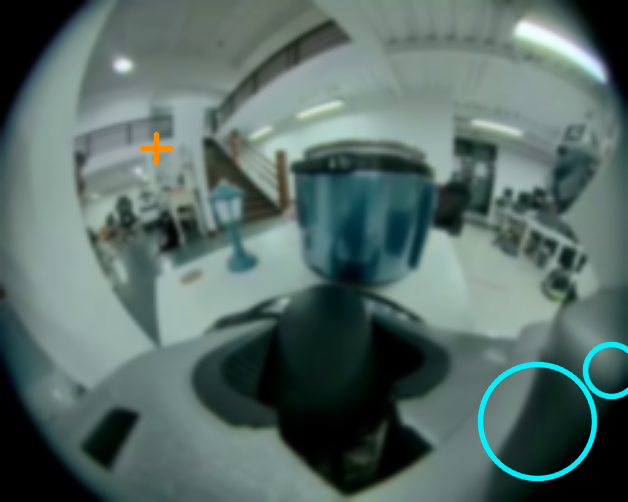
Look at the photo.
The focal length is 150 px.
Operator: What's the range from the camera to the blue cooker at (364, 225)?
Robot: Roughly 7.0 inches.
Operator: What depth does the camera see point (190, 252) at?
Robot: Its depth is about 60.5 inches.
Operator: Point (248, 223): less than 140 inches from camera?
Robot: Yes
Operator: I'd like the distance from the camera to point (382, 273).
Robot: It's about 8.0 inches away.
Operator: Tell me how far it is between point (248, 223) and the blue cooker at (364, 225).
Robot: approx 108.7 inches
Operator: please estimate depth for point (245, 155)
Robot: Point (245, 155) sits about 138.1 inches away.
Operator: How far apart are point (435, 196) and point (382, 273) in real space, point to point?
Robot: Somewhere around 5.2 inches.
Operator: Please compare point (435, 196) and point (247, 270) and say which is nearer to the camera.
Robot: It looks like point (435, 196) is nearer.
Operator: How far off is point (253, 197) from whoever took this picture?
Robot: Its depth is about 115.5 inches.
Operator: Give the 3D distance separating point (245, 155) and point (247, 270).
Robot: About 180.3 inches, straight-line.
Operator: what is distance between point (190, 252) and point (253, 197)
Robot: Straight line: 71.7 inches.
